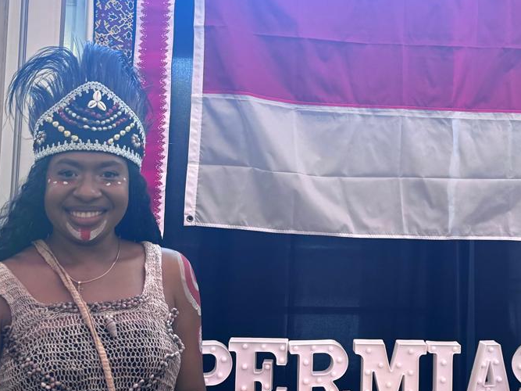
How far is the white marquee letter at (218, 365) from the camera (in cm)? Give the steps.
Edges: (215, 340), (219, 385)
Real size: about 15.6 cm
Size in the image = sqrt((219 - 215)^2 + (385 - 340)^2) = 45 px
Focal length: about 860 px
Depth = focal length * real size / size in the image = 860 * 15.6 / 45 = 298.1 cm
